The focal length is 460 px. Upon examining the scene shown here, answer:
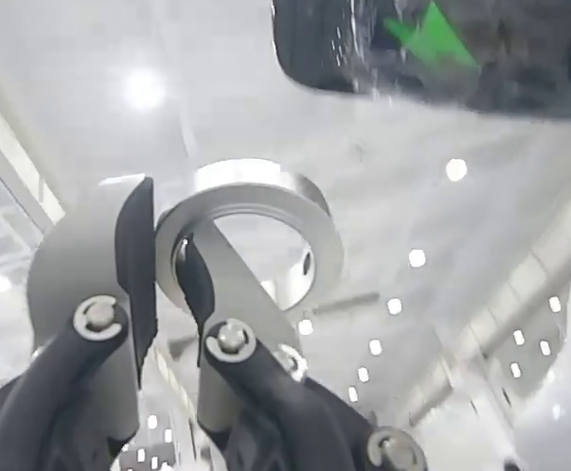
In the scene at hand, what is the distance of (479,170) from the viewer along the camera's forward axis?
995.9 cm

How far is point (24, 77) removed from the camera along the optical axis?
612.4 centimetres

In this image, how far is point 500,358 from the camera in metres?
12.16

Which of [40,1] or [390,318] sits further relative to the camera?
[390,318]

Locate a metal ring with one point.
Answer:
[251,224]

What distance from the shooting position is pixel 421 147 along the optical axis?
9133 millimetres

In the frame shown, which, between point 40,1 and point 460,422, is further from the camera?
point 460,422

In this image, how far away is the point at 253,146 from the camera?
8419mm

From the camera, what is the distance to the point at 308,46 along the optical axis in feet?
1.11

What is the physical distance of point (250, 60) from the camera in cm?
724.1

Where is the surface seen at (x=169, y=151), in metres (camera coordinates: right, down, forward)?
(-2.056, -1.532, 8.073)

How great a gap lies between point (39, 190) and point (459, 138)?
25.058ft

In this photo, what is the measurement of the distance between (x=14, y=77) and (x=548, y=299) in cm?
1207.8

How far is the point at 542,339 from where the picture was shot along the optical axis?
460.67 inches

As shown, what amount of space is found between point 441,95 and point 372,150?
8819mm

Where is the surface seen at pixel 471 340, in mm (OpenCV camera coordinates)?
(4333, 2490, 12184)

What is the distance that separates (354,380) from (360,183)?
523.6cm

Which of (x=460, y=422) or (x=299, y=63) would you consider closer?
(x=299, y=63)
